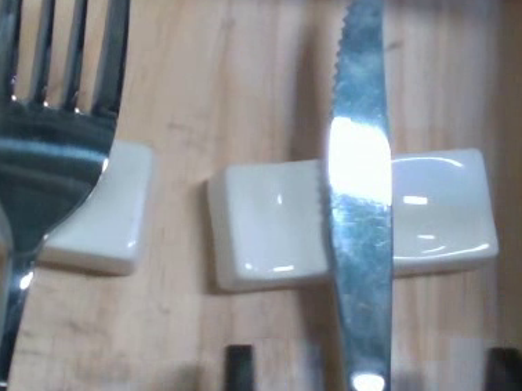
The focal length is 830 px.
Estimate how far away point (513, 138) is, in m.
0.247
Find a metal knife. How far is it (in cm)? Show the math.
Pixel: (358, 156)
Opposite edges: (331, 240), (392, 238)
Apparent span = sqrt((392 - 331)**2 + (240 - 238)**2) = 61 px
Real span ~ 1.6 cm
Depth = focal length * real span / apparent span = 830 * 1.6 / 61 = 21.8 cm
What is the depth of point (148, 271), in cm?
22.2
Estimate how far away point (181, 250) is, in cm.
22.5
